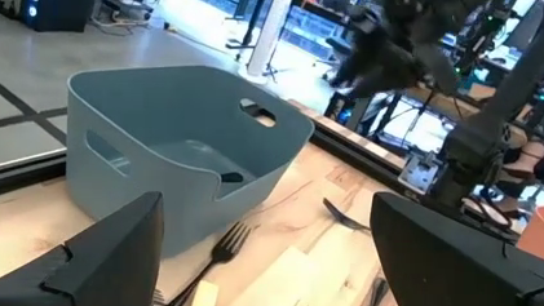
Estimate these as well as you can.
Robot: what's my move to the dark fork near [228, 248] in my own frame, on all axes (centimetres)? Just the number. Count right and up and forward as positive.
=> [-1.4, -19.9, +27.1]
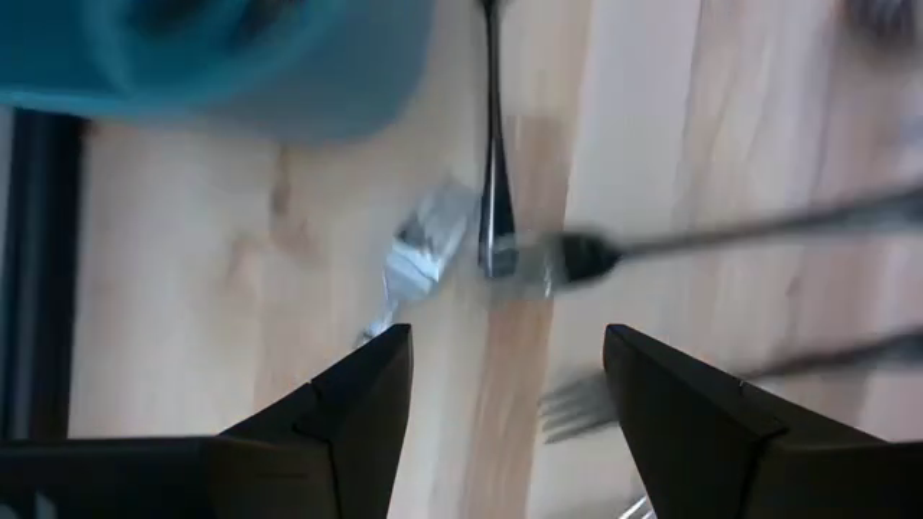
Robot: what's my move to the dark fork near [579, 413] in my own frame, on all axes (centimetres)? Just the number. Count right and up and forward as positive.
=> [+3.7, -7.0, +6.6]
